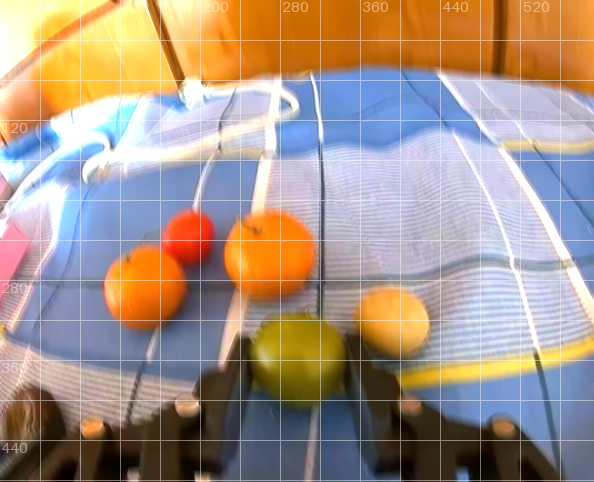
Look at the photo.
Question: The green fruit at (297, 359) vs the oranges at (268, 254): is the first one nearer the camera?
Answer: Yep.

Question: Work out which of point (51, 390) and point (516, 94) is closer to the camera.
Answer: Point (51, 390).

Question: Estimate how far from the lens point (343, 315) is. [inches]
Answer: 5.1 inches.

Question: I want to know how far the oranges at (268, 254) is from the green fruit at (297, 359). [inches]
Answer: 1.8 inches.

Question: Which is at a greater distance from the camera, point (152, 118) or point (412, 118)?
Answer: Point (152, 118).

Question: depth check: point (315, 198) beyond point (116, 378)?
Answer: Yep.

